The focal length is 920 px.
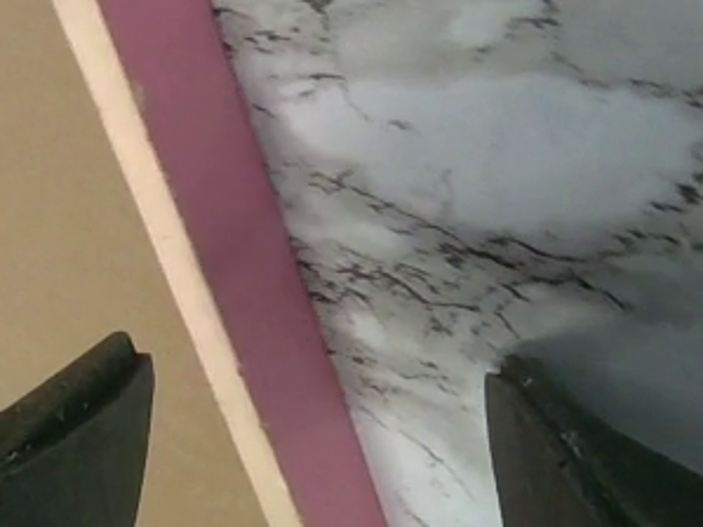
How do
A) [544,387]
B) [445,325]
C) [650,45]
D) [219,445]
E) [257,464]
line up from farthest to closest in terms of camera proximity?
[219,445] → [257,464] → [445,325] → [544,387] → [650,45]

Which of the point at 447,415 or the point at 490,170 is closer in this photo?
the point at 490,170

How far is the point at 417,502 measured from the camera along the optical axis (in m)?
0.197

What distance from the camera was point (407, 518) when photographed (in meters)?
0.205

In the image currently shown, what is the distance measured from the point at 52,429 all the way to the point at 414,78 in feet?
0.222

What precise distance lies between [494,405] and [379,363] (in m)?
0.048

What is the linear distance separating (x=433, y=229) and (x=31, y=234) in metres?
0.126

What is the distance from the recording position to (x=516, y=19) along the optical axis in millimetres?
113

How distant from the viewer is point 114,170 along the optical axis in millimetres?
187

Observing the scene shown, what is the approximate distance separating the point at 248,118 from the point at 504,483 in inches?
3.17

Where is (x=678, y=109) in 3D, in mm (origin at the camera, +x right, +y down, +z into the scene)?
(37, -17, 104)

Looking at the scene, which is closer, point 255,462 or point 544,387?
point 544,387

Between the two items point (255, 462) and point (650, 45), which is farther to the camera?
point (255, 462)

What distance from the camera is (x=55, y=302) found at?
0.243 m

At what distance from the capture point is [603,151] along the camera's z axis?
4.50 inches

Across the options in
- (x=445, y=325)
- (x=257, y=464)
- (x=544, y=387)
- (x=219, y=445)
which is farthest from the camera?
(x=219, y=445)

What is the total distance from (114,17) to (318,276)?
0.061m

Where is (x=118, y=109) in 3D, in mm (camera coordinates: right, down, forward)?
(-40, -26, 157)

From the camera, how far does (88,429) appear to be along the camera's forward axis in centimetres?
11.6

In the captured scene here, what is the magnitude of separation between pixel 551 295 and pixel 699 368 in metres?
0.023

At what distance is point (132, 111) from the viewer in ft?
0.509

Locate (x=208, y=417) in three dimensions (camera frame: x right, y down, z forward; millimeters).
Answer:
(-34, 37, 220)

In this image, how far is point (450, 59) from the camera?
12.5cm
